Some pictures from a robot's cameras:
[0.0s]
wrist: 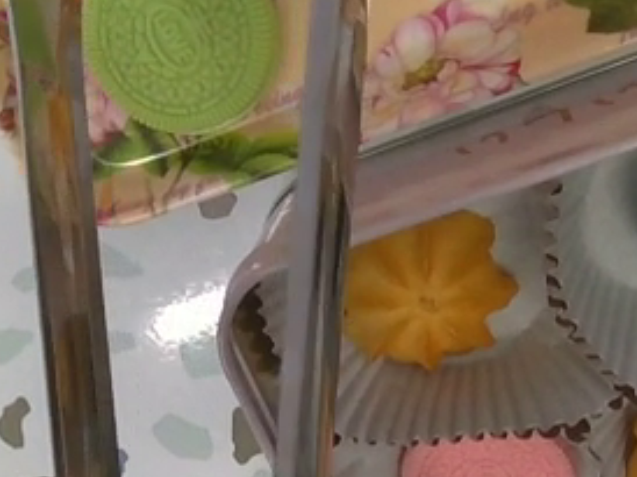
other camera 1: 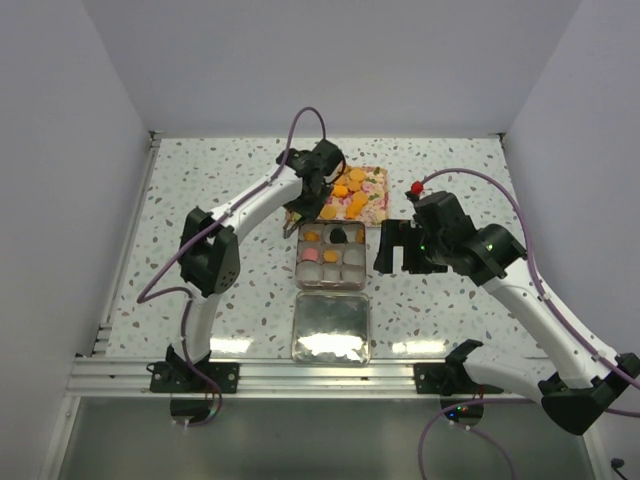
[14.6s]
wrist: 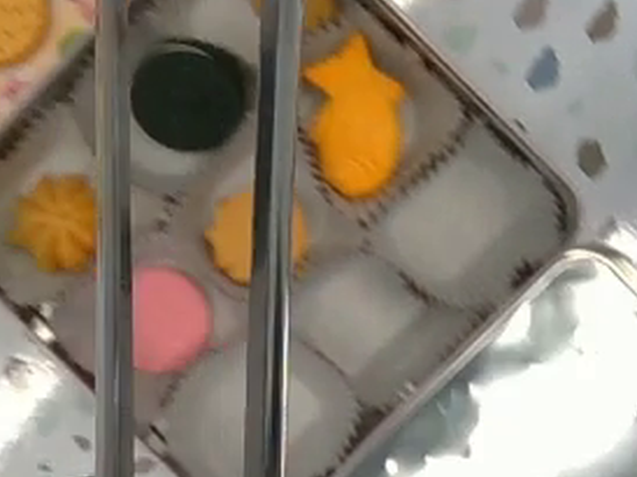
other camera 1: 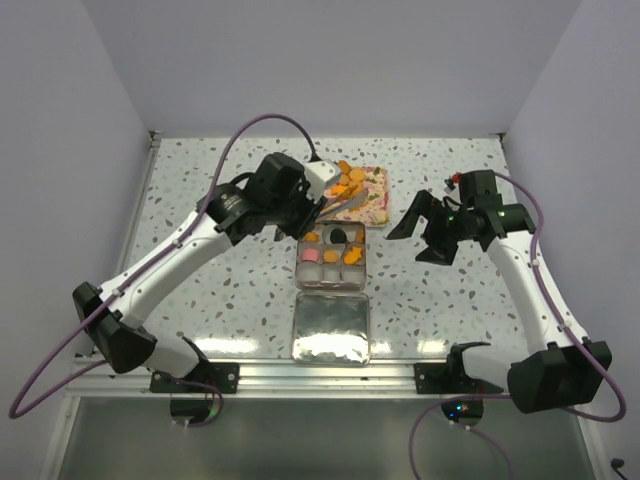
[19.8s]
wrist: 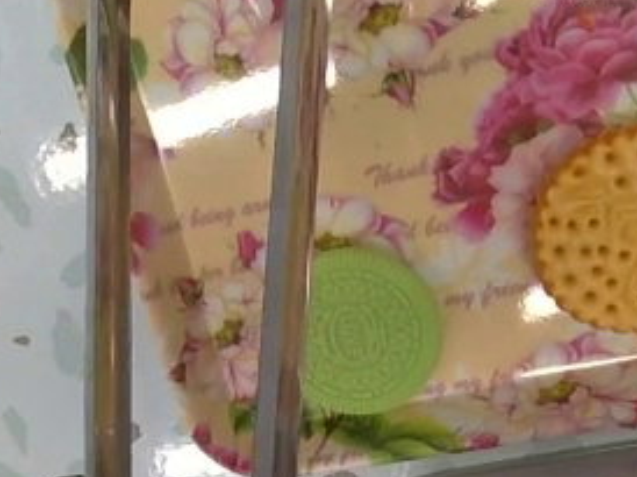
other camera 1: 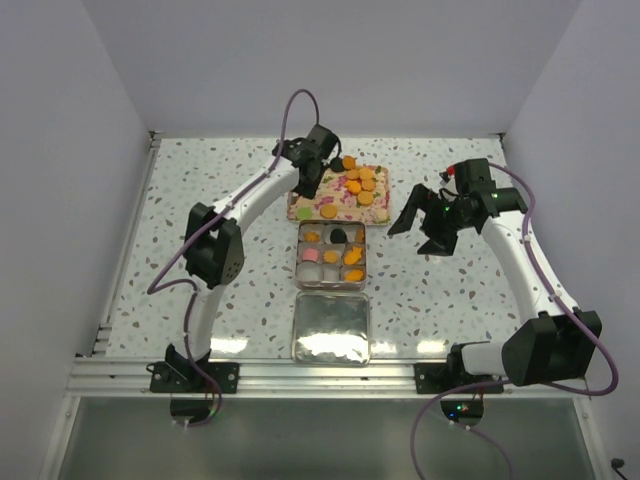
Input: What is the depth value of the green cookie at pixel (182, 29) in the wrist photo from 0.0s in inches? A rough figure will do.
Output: The camera is 8 inches from the green cookie at pixel (182, 29) in the wrist photo from 0.0s.
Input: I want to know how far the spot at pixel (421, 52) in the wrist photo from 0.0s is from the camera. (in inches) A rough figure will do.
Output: Roughly 8 inches from the viewpoint.
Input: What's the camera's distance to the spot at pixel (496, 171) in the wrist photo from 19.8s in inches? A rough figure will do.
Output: Depth: 9 inches.
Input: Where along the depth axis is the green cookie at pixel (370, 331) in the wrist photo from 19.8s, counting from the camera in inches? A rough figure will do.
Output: Close to 9 inches.
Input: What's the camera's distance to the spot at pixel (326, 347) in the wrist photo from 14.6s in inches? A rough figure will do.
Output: About 15 inches.
